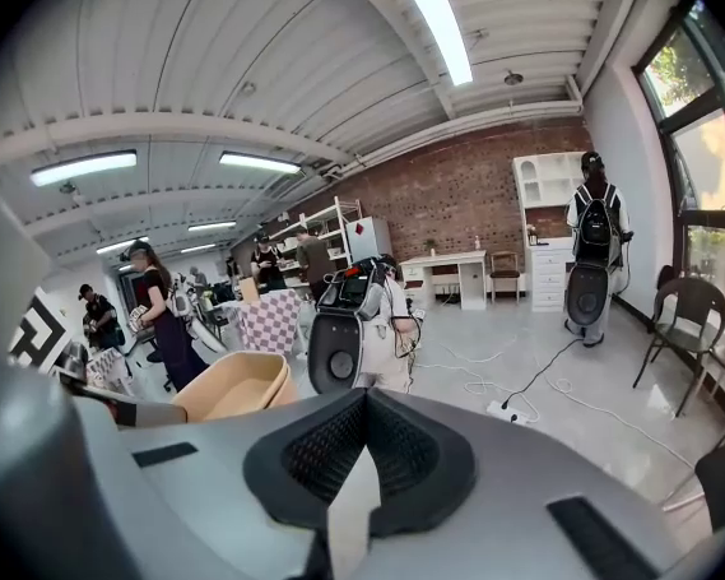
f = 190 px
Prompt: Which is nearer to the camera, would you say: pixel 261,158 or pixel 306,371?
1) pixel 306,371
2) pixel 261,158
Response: 1)

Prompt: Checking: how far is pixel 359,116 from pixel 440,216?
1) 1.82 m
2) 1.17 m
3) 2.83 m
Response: 1)

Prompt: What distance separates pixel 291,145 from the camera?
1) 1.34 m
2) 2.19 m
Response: 2)

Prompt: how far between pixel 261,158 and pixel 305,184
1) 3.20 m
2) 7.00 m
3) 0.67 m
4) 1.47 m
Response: 4)

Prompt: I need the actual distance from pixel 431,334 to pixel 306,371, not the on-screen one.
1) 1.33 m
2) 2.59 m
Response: 1)

